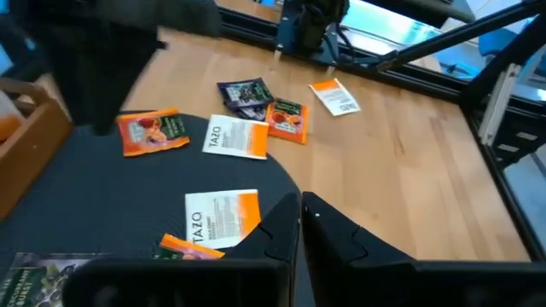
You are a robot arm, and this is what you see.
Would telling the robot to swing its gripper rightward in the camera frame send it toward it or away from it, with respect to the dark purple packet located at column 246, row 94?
away from it
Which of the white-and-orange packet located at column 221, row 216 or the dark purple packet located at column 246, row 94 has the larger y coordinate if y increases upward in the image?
the dark purple packet
